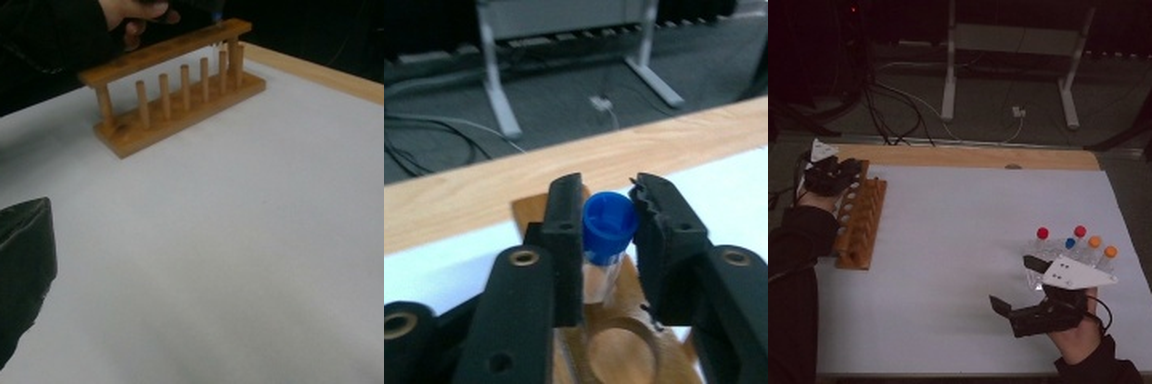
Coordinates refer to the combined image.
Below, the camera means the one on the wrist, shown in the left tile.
In terms of distance to the camera, between point x=263, y=98 and point x=86, y=266 the larger belongs to point x=263, y=98.
Measured from the camera, point x=200, y=309 is 253 mm away.
Between point x=320, y=285 and point x=84, y=216, the object deeper in the scene is point x=84, y=216.
